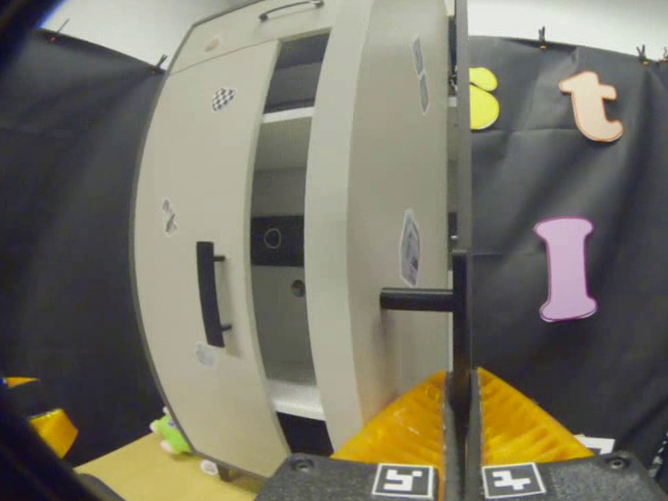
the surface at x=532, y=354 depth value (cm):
74
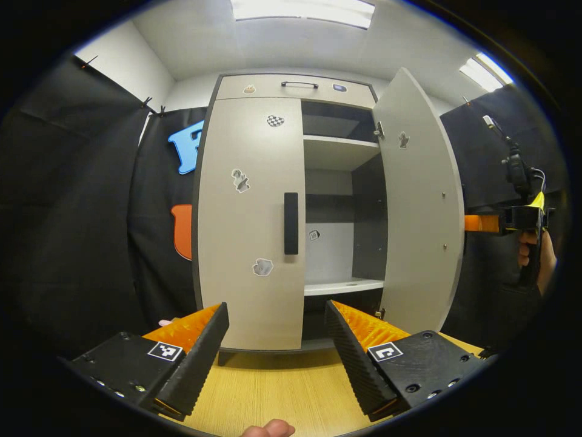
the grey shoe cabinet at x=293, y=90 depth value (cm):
43
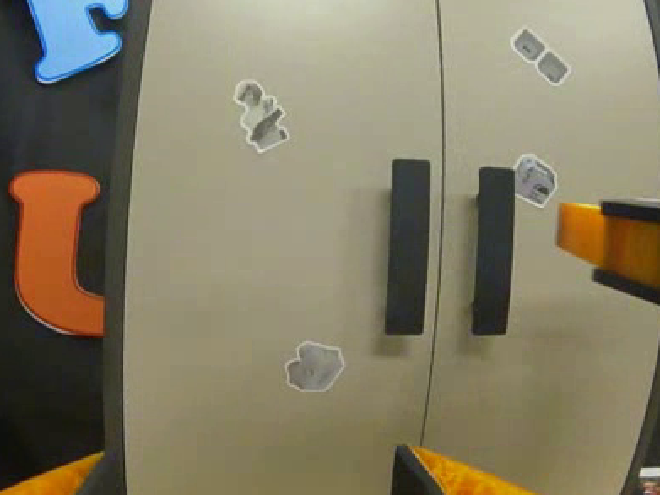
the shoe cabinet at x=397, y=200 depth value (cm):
37
